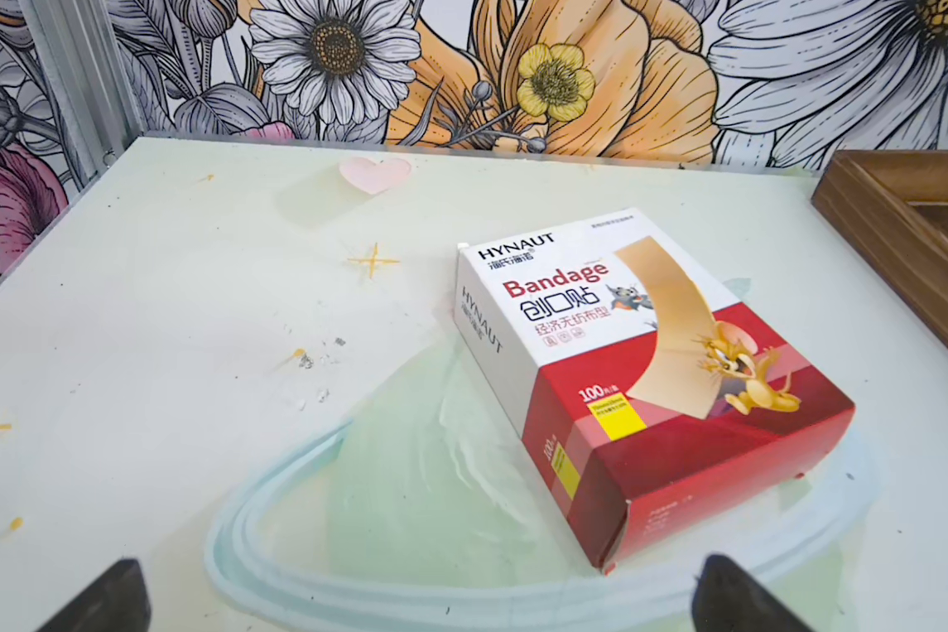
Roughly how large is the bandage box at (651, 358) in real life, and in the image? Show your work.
Physical size ≈ 13.1 cm
Opposite edges: (576, 223), (732, 505)
Apparent size = √((732 − 576)² + (505 − 223)²) = 322 px
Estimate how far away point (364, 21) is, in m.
0.404
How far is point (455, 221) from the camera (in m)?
0.358
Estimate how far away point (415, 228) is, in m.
0.354
